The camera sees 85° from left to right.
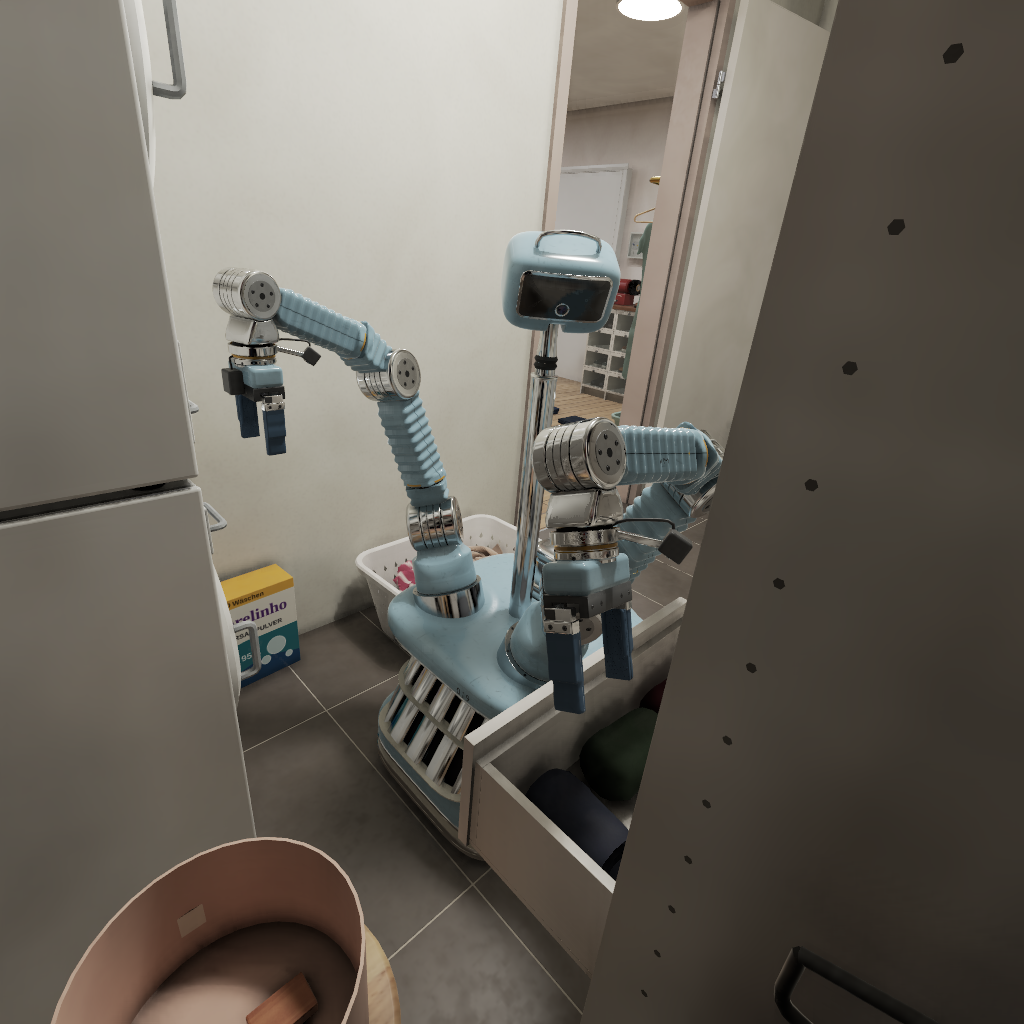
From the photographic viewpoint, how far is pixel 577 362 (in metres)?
6.011

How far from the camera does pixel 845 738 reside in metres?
0.245

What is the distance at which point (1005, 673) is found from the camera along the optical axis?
0.198m

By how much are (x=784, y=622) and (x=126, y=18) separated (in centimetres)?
80.8

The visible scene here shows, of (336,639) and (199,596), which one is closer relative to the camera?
(199,596)

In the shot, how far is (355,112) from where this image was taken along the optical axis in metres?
1.344

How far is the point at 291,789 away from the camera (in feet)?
4.153

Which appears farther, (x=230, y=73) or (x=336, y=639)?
(x=336, y=639)

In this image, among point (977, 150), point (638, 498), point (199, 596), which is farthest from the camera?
point (638, 498)

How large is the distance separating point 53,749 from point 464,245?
155.5 cm

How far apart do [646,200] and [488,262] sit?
164.66 inches

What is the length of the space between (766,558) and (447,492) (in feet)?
3.356

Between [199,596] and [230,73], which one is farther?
[230,73]

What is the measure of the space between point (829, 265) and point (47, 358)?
26.51 inches

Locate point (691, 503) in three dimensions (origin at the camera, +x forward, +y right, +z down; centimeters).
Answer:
(75.8, 24.6, -1.2)

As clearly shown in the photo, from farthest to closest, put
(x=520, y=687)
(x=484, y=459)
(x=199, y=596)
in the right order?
(x=484, y=459), (x=520, y=687), (x=199, y=596)

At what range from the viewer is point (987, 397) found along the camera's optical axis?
18.4cm

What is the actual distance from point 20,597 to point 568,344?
588.4 cm

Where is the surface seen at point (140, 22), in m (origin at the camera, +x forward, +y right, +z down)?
(0.573, -0.385, -0.507)

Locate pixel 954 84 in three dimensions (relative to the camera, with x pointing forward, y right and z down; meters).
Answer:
(0.173, 0.138, -0.134)

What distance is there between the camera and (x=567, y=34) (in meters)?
1.666

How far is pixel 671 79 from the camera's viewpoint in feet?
14.301

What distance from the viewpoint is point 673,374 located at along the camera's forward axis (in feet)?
8.659
